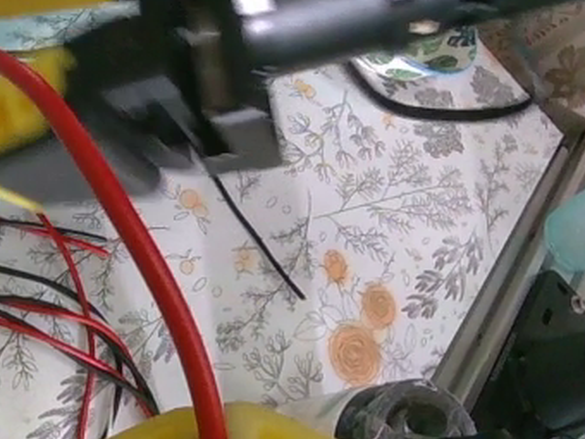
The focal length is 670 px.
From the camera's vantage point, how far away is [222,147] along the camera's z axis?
0.16 m

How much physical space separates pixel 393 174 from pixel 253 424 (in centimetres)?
42.8

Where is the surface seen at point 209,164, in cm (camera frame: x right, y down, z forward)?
(-2.1, -1.4, 16.7)

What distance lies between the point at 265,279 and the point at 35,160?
0.26 metres

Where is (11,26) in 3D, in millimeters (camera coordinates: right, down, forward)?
(-163, -112, 368)

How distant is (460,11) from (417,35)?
1.1cm

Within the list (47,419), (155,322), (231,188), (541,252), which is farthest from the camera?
(541,252)

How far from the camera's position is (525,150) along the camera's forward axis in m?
0.61

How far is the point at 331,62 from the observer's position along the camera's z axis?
0.17 m

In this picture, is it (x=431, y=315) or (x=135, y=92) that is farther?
(x=431, y=315)

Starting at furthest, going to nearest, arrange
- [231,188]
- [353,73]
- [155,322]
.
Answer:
[353,73], [231,188], [155,322]

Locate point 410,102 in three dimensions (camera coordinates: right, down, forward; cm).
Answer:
(9.2, -9.3, 54.4)

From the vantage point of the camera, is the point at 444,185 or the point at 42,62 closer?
the point at 42,62

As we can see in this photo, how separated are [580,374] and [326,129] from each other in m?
0.22

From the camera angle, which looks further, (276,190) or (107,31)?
(276,190)

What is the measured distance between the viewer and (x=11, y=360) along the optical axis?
0.31m

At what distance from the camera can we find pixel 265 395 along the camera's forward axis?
0.38 metres

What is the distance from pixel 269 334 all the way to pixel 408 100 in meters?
0.24

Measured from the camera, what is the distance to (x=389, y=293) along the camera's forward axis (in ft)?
1.50

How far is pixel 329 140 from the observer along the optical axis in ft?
1.57

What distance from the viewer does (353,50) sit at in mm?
168

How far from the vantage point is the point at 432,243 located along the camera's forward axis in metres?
0.50

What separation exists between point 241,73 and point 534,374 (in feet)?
1.25
